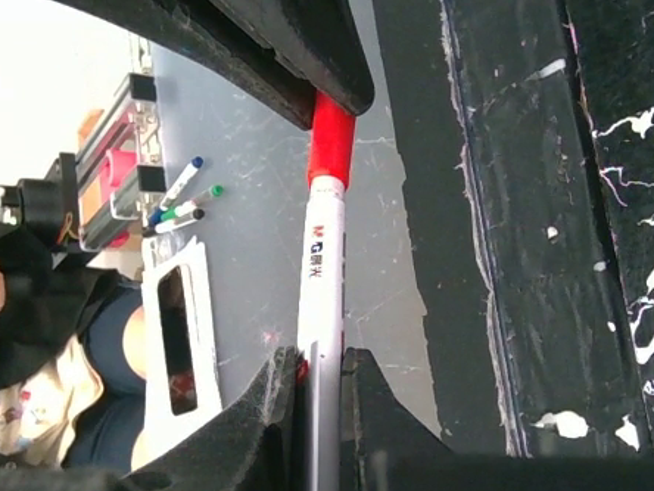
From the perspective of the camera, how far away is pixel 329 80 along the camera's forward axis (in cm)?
16.1

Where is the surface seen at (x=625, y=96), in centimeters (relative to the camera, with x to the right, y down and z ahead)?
(12.6, -6.3, 26.7)

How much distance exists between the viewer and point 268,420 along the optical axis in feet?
0.313

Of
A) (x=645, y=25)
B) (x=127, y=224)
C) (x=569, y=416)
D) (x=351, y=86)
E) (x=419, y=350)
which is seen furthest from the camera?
(x=127, y=224)

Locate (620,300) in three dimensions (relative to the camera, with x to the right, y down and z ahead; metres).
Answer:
(0.127, 0.023, 0.267)

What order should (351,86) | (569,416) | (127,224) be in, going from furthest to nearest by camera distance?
(127,224), (569,416), (351,86)

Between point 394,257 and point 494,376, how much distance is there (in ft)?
0.334

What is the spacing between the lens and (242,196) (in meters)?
0.563

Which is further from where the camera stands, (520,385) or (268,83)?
(520,385)

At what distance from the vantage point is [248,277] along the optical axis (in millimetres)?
552

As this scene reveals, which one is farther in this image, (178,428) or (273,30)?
(178,428)

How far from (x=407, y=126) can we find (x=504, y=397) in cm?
16.7

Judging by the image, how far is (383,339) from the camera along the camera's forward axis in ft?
1.305

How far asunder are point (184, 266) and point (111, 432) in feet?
1.201

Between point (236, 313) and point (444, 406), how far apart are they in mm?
263

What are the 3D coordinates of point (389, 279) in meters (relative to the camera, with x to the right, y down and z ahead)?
(0.039, 0.021, 0.395)

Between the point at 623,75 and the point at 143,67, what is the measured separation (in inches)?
24.24

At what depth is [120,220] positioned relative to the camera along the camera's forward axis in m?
0.800

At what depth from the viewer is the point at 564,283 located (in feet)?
0.955

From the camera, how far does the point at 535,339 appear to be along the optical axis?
0.303m

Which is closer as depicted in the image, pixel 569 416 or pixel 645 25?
pixel 645 25

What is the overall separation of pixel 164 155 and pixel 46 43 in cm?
177.8

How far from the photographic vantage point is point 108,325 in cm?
90.6
